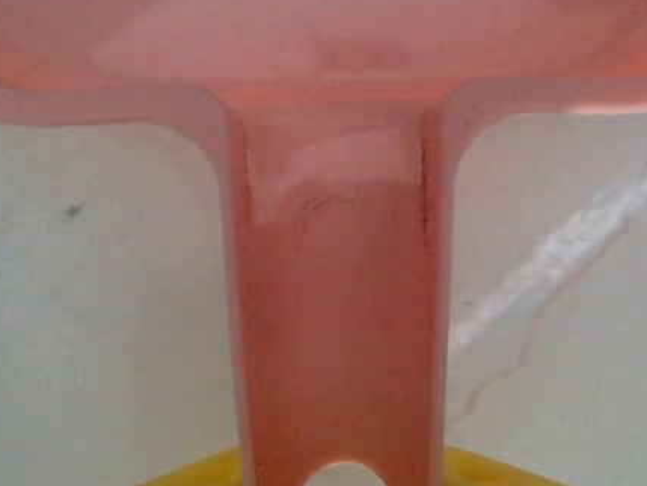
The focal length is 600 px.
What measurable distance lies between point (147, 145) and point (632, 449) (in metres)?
0.11

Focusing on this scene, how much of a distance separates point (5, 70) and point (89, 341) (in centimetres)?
4.7

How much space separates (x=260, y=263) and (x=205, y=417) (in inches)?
1.88

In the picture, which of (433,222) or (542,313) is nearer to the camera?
(433,222)

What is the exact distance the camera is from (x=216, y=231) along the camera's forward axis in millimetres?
105

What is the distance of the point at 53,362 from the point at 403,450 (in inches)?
2.57

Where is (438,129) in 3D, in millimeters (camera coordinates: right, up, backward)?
(13, 13, -68)

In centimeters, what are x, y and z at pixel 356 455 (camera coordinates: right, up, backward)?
(0.4, -2.8, -7.8)

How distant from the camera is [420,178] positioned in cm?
7.3

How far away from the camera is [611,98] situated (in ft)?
0.23

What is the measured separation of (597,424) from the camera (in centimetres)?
11.5

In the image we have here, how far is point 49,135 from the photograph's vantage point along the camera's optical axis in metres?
0.10

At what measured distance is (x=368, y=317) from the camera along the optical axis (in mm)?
76

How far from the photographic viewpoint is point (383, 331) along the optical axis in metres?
0.08

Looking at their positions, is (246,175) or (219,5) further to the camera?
(219,5)

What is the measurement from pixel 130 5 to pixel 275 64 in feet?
0.09

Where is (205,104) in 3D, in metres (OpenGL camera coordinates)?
(-0.013, 0.015, -0.066)

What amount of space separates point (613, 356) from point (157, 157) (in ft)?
0.31

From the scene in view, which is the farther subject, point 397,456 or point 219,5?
point 219,5

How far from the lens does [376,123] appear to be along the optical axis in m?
0.07

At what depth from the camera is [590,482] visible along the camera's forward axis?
0.12 metres
